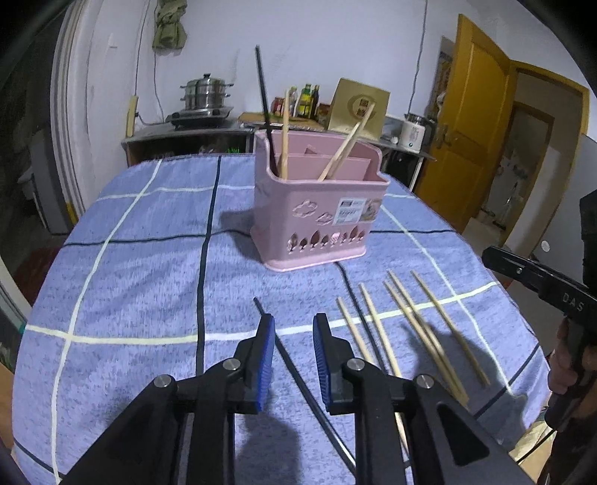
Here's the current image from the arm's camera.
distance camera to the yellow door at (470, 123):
104.6 cm
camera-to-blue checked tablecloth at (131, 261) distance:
23.2 cm
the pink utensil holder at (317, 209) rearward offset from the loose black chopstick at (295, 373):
5.4 cm
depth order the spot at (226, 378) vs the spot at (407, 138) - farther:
The spot at (407, 138)
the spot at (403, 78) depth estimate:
114.7 cm
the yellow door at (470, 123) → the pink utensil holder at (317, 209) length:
173.6 cm
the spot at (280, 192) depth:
20.4 cm
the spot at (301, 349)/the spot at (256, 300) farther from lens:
The spot at (256, 300)
